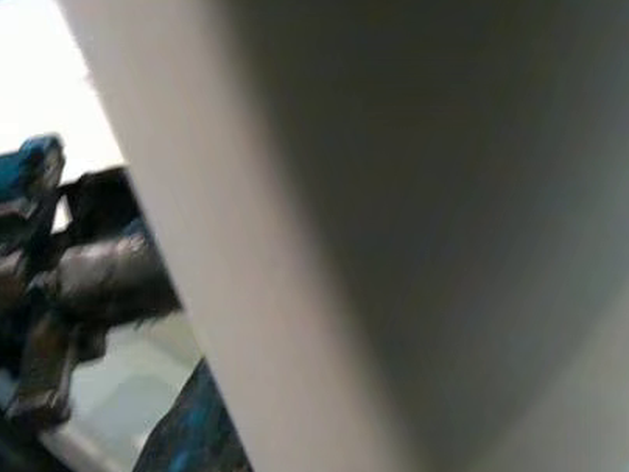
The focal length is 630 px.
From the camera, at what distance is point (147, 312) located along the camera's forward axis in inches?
5.57

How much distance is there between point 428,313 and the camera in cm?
5.3

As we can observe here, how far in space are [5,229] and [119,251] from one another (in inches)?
0.96

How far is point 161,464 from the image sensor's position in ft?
0.212

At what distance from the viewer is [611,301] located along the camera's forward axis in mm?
53

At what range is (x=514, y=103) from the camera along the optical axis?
0.043 m

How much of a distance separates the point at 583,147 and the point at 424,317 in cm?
1.9

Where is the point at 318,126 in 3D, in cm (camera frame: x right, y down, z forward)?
(0.0, -0.8, 4.6)

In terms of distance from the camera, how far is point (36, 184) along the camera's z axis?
0.149 m

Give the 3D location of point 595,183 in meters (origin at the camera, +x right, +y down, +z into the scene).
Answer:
(0.021, -0.004, 0.047)

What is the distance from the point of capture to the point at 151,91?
0.162 feet

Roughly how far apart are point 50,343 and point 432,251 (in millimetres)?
103

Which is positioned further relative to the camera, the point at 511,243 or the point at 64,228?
the point at 64,228

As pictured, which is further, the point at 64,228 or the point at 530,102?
the point at 64,228

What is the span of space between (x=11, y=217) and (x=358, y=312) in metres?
0.111

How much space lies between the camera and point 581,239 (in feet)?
0.162

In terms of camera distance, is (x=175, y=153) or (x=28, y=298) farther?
(x=28, y=298)

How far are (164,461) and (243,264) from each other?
23mm

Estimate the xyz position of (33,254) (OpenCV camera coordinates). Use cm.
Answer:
(-5.9, 0.4, 13.9)

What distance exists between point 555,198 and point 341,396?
2.6cm

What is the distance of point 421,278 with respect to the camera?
52 millimetres
